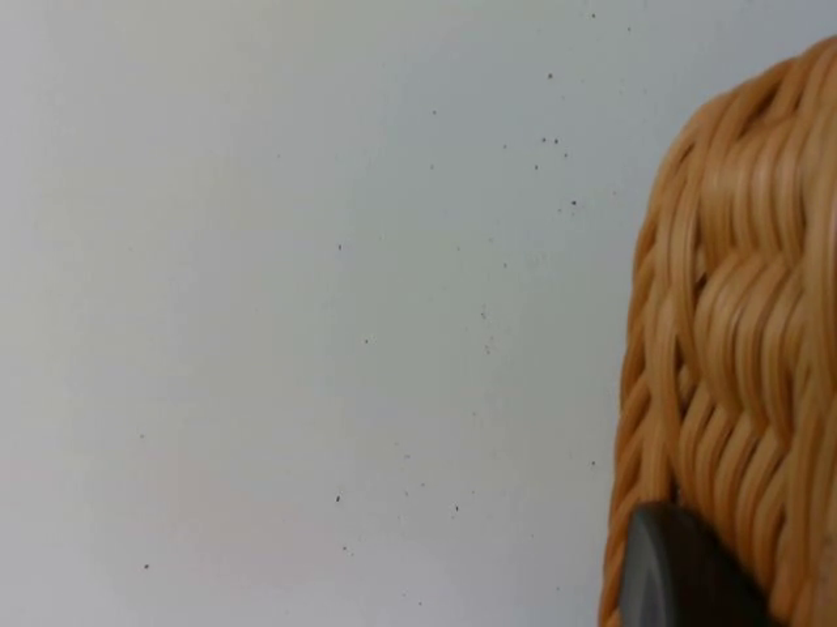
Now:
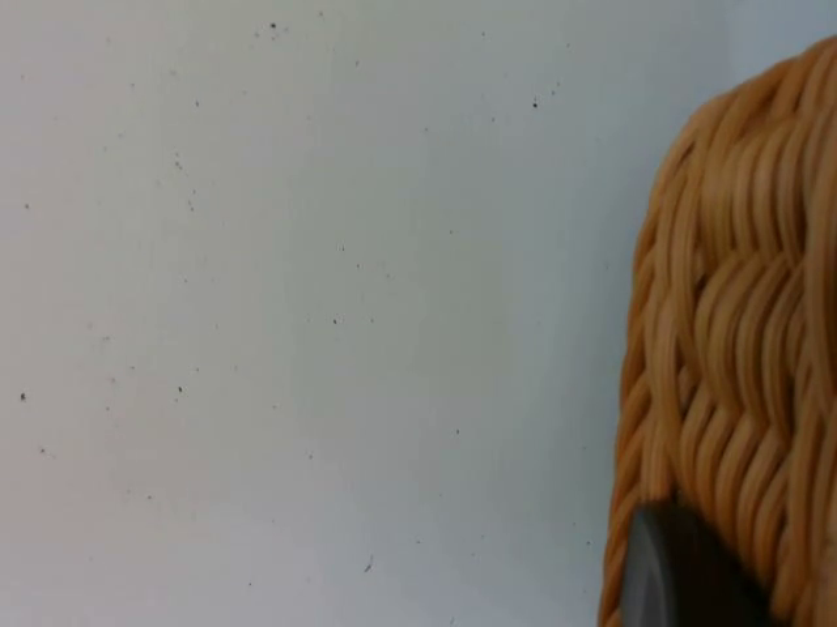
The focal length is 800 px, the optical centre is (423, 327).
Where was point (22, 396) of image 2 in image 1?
[339, 496]
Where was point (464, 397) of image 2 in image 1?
hidden
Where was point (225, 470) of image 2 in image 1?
[487, 589]
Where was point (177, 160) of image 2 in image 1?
[485, 307]
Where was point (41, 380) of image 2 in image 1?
[355, 485]
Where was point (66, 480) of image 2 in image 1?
[360, 575]
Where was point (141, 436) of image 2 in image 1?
[424, 546]
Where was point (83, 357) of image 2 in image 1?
[389, 468]
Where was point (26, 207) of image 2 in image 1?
[368, 338]
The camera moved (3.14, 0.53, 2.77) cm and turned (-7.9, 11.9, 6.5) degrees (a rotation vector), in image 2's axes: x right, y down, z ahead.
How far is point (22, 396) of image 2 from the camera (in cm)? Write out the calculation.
Match in image 1: (339, 496)
Lens distortion: small
Corrected for the turn = (339, 496) rotated by (7.9, -11.9, -6.5) degrees = (183, 406)
Disparity in x = 183 - 22 = 161 px
Pixels from centre = 183 - 423 = -240 px
Depth = (focal length * move right - pixels from centre * move ahead) / disparity = (800 * 3.14 - (-240) * 2.77) / 161 = (2512 - (-664.8)) / 161 = 3176.8 / 161 = 19.7 cm
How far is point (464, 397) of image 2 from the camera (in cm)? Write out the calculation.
Match in image 1: hidden, so can't triangulate
Depth ≈ 27.0 cm
